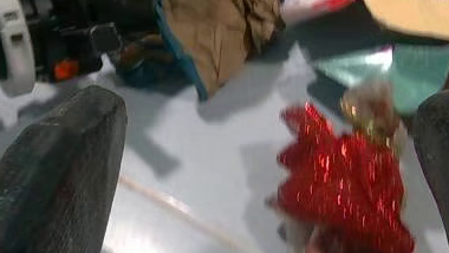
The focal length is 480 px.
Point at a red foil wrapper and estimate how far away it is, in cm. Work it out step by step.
Position in the image: (343, 190)
Opposite edges: (288, 216), (403, 194)
Size in pixels = √((403 - 288)² + (216 - 194)²) = 117 px
Real size ≈ 4.0 cm
Depth = focal length · real size / size in pixels = 480 · 4.0 / 117 = 16.4 cm
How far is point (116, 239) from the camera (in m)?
0.197
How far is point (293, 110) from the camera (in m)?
0.195
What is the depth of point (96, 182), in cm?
8.1
